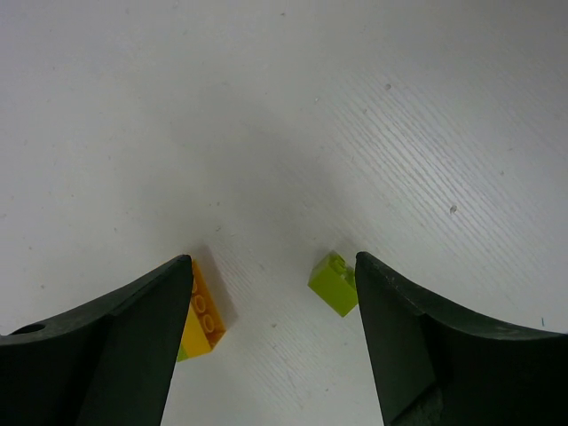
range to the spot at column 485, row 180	227 millimeters
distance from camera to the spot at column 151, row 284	107 millimeters
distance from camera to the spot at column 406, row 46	223 millimeters
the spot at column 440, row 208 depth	235 millimeters
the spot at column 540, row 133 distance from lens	218 millimeters
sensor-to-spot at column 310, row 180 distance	247 millimeters
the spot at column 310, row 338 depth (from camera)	265 millimeters
